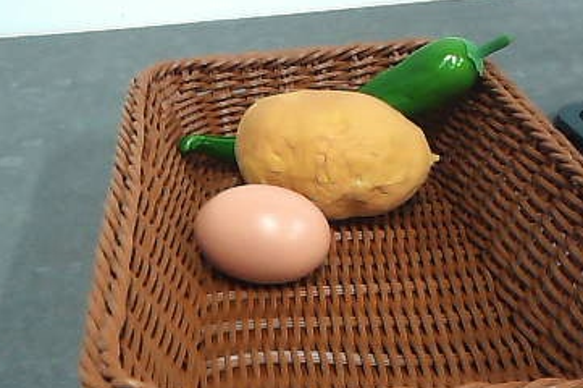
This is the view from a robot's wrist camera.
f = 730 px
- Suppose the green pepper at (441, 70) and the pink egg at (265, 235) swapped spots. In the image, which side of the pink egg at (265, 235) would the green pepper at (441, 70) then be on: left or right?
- left
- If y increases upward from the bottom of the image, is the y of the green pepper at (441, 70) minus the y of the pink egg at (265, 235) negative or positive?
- positive
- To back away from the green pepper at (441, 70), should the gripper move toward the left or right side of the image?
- left
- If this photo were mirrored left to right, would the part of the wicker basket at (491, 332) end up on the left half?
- yes
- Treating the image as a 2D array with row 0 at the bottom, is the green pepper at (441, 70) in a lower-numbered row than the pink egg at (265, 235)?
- no
